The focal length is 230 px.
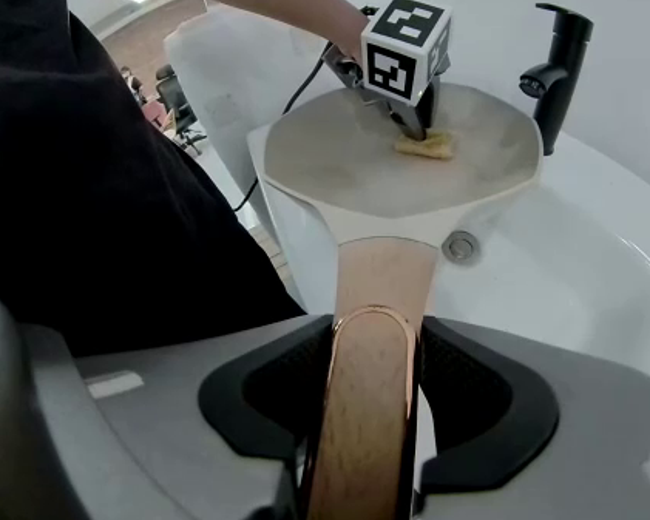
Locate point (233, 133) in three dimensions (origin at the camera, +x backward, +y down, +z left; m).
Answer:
(-0.437, -0.249, 0.200)

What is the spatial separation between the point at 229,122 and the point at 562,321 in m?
0.621

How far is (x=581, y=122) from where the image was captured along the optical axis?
0.166m

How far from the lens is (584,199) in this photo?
0.160 metres

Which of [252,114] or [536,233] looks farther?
[252,114]

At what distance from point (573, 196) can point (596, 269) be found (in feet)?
0.303

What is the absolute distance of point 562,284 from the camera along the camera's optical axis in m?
0.180

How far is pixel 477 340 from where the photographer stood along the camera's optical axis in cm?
6.7

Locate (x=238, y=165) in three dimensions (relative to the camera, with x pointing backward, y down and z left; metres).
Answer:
(-0.493, -0.200, 0.200)

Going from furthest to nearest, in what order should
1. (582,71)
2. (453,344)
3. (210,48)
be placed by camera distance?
(210,48) > (582,71) > (453,344)

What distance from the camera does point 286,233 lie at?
0.826ft

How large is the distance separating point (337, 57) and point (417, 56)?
0.502 feet

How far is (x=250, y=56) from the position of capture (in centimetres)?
33.2

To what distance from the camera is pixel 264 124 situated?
0.434 metres

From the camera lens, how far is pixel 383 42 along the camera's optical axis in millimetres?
141

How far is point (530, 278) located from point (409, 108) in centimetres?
26.0

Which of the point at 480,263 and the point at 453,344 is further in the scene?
the point at 480,263

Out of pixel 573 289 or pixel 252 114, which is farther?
pixel 252 114

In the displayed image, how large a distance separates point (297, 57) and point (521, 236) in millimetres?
493

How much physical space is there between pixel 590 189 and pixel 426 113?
247 mm

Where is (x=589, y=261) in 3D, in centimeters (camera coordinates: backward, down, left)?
(-15.7, 2.0, -28.2)

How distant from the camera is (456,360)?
0.219 ft

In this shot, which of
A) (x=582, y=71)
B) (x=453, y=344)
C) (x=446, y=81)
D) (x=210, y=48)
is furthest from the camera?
(x=446, y=81)
